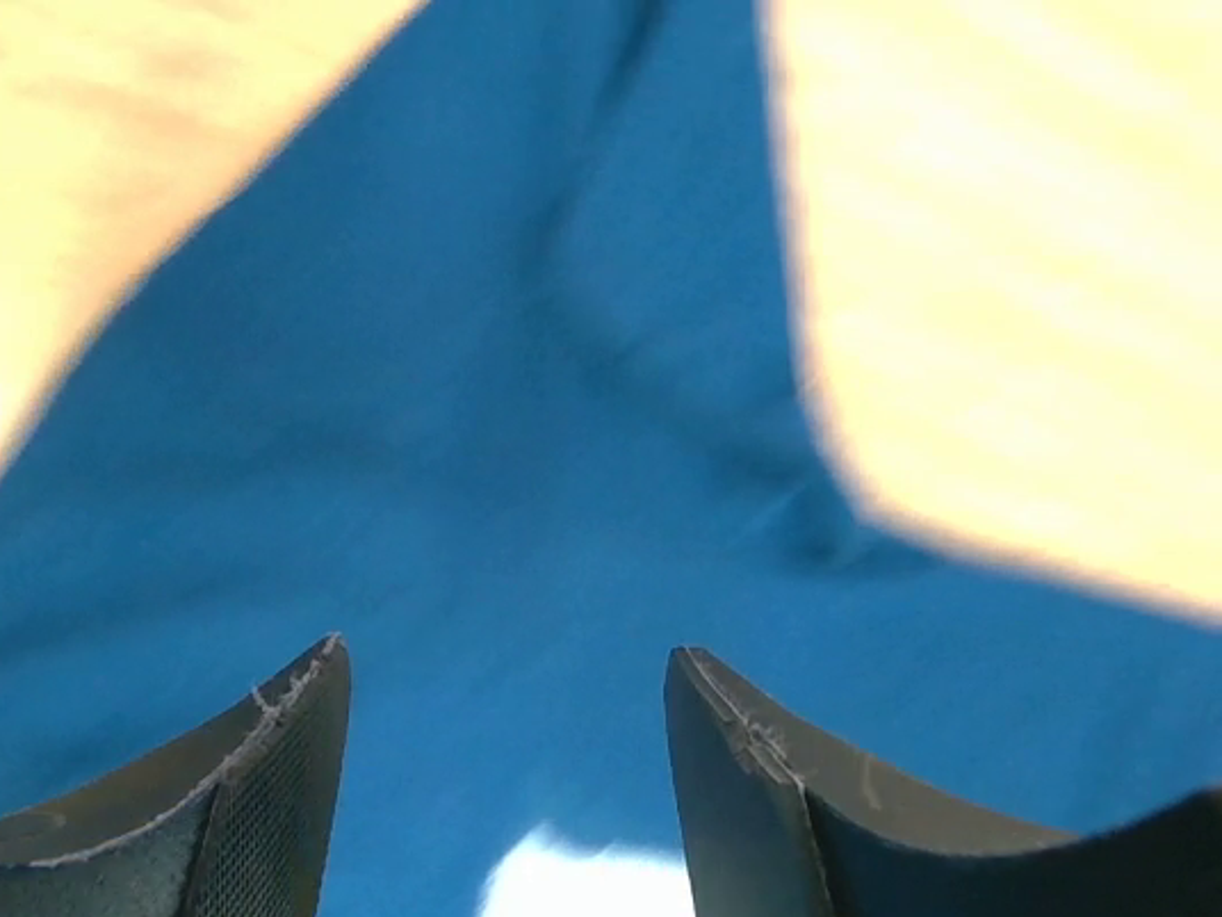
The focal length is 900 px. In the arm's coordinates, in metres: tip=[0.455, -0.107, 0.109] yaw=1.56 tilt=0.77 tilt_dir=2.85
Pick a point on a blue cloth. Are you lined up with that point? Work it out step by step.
Blue cloth: pixel (452, 409)
Going straight down, the gripper lands at: (425, 570)
Gap right in the image ≈ 0.008 m
Gap up in the image ≈ 0.042 m
Image right, in the arm's axes = (cos(yaw), sin(yaw)) = (cos(1.56), sin(1.56)) = (0.011, 1.000)
Image up, in the arm's axes = (-sin(yaw), cos(yaw)) = (-1.000, 0.011)
Move = gap right × image right + gap up × image up = 0.008 × (0.011, 1.000) + 0.042 × (-1.000, 0.011) = (-0.042, 0.008) m
Target = tip + move = (0.455, -0.107) + (-0.042, 0.008) = (0.413, -0.099) m
Distance to move = √((-0.042)² + 0.008²) = 0.043 m
Lined up (within 0.02 m)? 0.043 ≥ 0.02, so no
